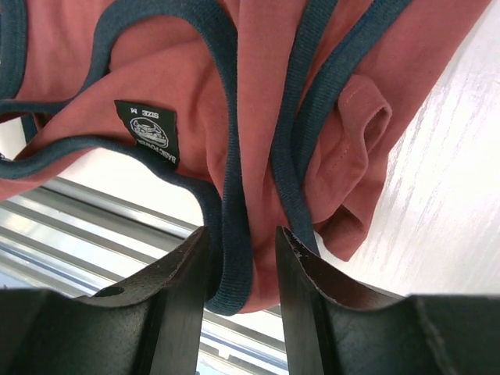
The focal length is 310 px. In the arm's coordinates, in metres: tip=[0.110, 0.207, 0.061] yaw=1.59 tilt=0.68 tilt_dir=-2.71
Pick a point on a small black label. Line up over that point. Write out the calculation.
Small black label: pixel (148, 133)
Going straight down, the gripper lands at: (246, 226)
Error right in the picture: about -0.073 m
Error up in the picture: about 0.042 m
Picture right, in the arm's axes = (cos(yaw), sin(yaw)) = (cos(1.59), sin(1.59)) = (-0.019, 1.000)
Picture up, in the arm's axes = (-sin(yaw), cos(yaw)) = (-1.000, -0.019)
Move = error right * picture right + error up * picture up = -0.073 * (-0.019, 1.000) + 0.042 * (-1.000, -0.019) = (-0.041, -0.074) m
Goal = tip + move = (0.110, 0.207) + (-0.041, -0.074) = (0.069, 0.133) m
Distance to move = sqrt((-0.041)^2 + (-0.074)^2) = 0.085 m
Lined up before moving (within 0.02 m)? 0.085 >= 0.02, so no
